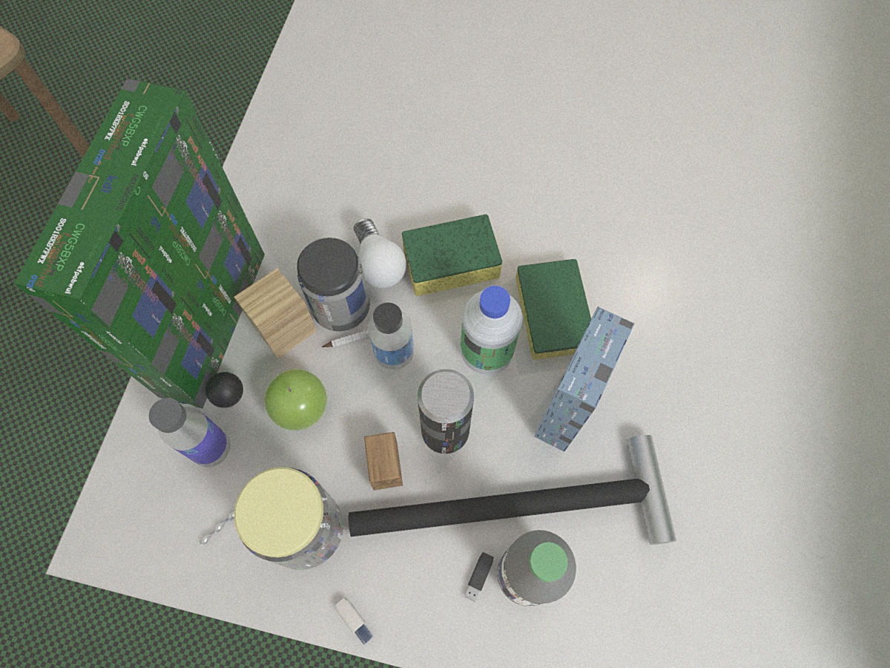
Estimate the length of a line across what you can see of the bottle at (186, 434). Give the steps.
True size ≈ 4.2 cm
Edge pixels: (176, 450), (201, 413)
Size in pixels = √((201 − 176)² + (450 − 413)²) = 45 px
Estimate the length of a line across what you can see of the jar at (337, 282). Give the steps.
True size ≈ 6.7 cm
Edge pixels: (304, 296), (362, 272)
Size in pixels = √((362 − 304)² + (296 − 272)²) = 63 px
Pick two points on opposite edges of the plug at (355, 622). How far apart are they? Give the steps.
True size ≈ 4.6 cm
Edge pixels: (339, 601), (368, 640)
Size in pixels = √((368 − 339)² + (640 − 601)²) = 49 px
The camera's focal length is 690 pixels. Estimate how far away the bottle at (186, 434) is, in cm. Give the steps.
Depth = focal length × true size / size in pixels = 690 × 4.2 / 45 = 64.4 cm
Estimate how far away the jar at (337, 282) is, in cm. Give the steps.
Depth = focal length × true size / size in pixels = 690 × 6.7 / 63 = 73.4 cm
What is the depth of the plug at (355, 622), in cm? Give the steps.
Depth = focal length × true size / size in pixels = 690 × 4.6 / 49 = 64.8 cm
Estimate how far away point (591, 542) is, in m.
0.720
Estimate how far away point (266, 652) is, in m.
1.314
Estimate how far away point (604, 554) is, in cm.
71.6
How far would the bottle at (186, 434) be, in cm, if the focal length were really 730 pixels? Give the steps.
Depth = focal length × true size / size in pixels = 730 × 4.2 / 45 = 68.1 cm
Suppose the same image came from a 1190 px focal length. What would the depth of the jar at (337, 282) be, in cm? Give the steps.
Depth = focal length × true size / size in pixels = 1190 × 6.7 / 63 = 126.6 cm
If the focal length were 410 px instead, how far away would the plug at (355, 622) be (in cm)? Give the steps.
Depth = focal length × true size / size in pixels = 410 × 4.6 / 49 = 38.5 cm
